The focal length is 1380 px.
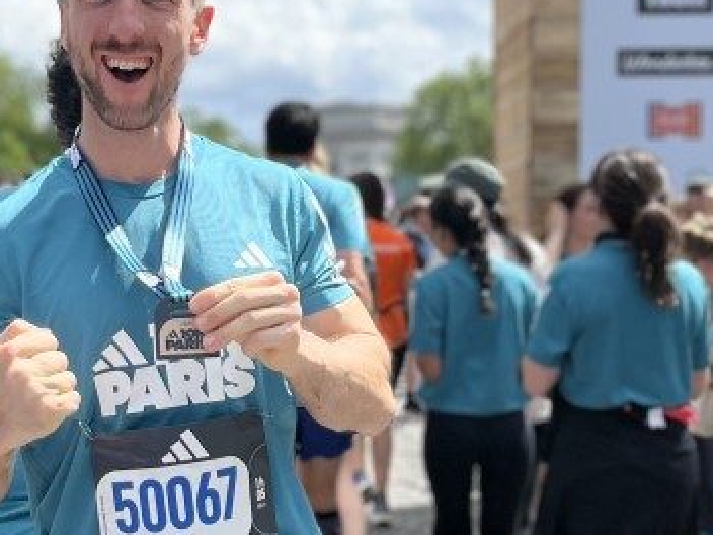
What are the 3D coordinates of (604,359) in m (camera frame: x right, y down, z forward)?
(0.79, 0.29, 4.61)

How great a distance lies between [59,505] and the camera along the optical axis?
6.52ft

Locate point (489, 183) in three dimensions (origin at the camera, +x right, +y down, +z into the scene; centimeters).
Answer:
(59, -38, 632)

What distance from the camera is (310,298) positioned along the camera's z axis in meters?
2.14

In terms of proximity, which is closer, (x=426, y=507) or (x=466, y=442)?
(x=466, y=442)

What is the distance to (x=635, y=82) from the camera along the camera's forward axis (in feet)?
27.8

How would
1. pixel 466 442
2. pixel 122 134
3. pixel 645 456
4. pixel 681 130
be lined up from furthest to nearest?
pixel 681 130
pixel 466 442
pixel 645 456
pixel 122 134

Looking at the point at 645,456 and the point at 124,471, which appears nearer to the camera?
the point at 124,471

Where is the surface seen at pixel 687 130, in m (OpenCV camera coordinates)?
(1.94, -0.81, 8.42)

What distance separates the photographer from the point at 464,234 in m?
5.66

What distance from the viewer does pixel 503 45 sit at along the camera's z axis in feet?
31.4

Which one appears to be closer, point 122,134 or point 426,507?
point 122,134

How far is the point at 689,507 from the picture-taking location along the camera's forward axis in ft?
15.1

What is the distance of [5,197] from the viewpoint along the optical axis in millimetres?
2112

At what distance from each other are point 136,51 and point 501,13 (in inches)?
309

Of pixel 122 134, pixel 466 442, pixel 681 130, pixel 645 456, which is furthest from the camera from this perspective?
pixel 681 130

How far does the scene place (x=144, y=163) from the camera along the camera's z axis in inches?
81.6

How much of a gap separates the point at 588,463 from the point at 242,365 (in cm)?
275

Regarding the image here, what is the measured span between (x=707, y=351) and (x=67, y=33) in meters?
3.35

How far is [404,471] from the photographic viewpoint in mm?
10656

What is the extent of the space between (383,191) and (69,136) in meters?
3.95

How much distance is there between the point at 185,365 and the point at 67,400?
0.87 ft

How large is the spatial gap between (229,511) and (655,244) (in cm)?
290
